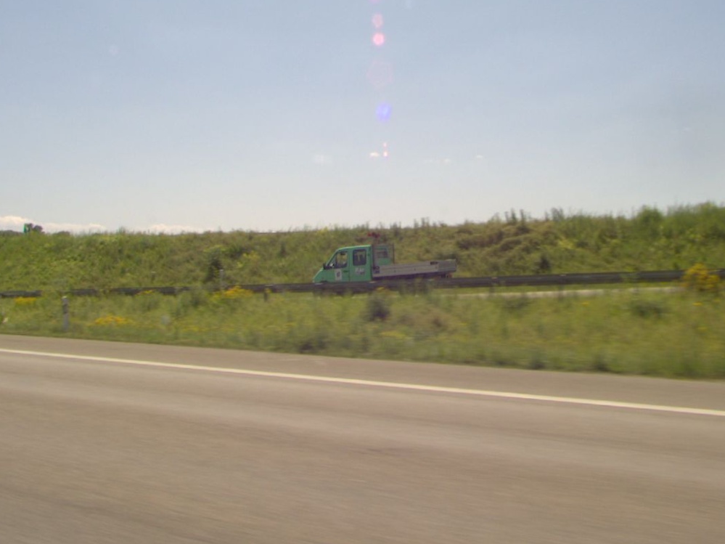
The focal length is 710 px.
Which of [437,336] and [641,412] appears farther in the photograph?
[437,336]

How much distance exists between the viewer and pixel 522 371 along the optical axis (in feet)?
39.1

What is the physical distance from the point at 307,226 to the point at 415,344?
1163 inches

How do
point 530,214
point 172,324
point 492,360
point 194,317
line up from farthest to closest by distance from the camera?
point 530,214 → point 194,317 → point 172,324 → point 492,360

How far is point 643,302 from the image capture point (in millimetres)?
17291

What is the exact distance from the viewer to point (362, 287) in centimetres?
2308

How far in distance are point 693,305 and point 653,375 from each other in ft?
21.4

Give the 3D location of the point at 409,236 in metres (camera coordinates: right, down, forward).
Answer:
(2.63, -1.89, 39.49)

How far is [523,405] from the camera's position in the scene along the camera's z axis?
867 centimetres

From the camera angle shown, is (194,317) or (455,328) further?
(194,317)

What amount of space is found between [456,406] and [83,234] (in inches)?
1926

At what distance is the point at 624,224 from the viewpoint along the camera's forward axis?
33.2 meters

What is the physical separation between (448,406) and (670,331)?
30.1ft

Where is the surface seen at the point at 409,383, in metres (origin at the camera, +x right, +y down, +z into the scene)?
(0.71, 1.60, 10.62)

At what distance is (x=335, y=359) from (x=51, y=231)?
4727 centimetres

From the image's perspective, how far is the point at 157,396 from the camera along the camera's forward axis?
9.50 m

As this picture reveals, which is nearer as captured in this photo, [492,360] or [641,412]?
[641,412]

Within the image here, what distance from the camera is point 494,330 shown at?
1770cm

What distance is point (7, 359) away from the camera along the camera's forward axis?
13991 mm

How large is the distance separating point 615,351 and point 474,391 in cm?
441

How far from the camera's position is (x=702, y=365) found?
446 inches

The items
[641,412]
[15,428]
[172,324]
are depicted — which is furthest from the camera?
[172,324]

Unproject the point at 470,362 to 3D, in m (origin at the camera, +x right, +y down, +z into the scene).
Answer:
(2.01, 1.61, 13.13)
